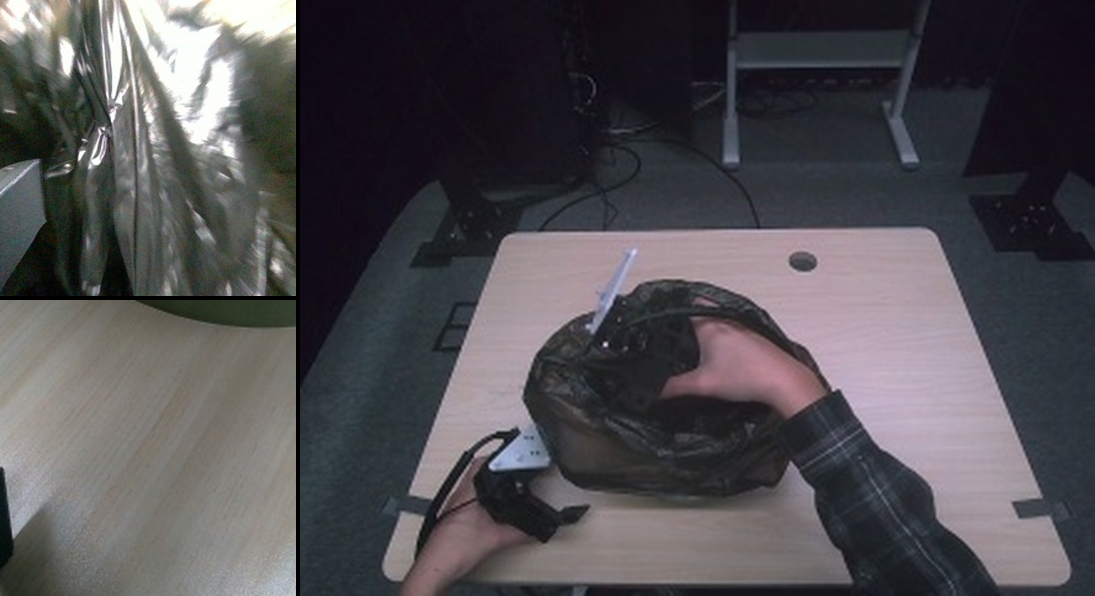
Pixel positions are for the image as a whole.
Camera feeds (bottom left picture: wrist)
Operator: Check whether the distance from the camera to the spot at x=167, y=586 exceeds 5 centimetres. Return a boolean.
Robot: True
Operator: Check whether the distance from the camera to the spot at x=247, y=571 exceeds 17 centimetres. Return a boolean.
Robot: False
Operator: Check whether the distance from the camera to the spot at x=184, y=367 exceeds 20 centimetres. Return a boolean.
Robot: False
